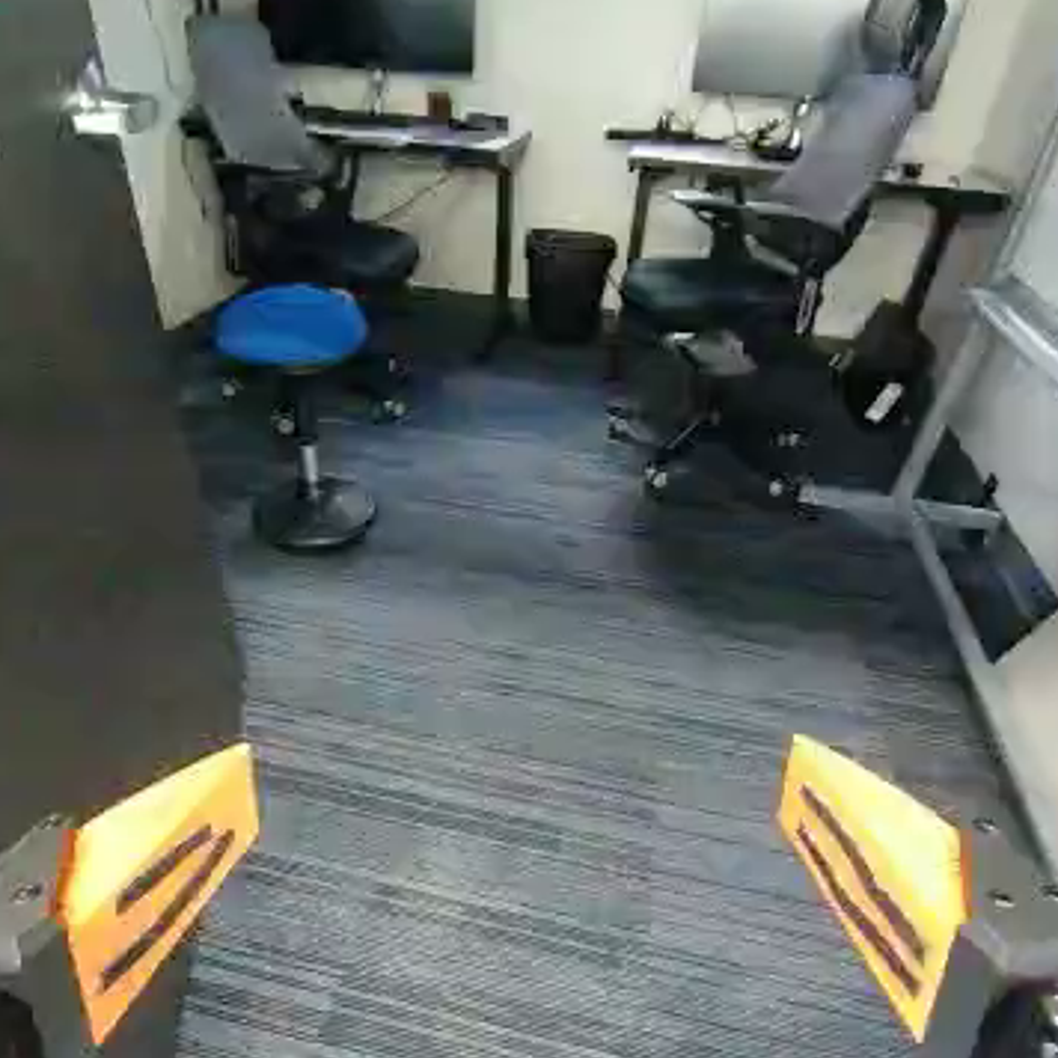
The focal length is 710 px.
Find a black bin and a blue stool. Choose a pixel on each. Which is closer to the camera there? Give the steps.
Black bin: pixel (566, 263), depth ≈ 286.7 cm
Blue stool: pixel (295, 331), depth ≈ 148.9 cm
Compare the depths: 148.9 < 286.7
Answer: blue stool
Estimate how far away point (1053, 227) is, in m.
1.43
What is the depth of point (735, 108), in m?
2.62
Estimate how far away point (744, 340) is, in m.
1.92
